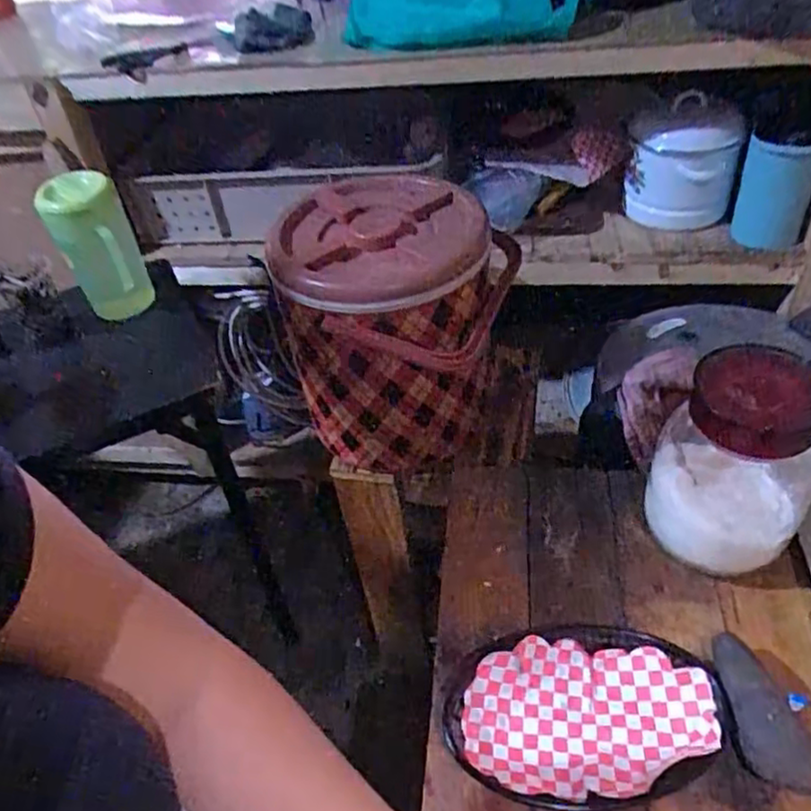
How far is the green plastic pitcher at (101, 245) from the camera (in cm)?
96.3
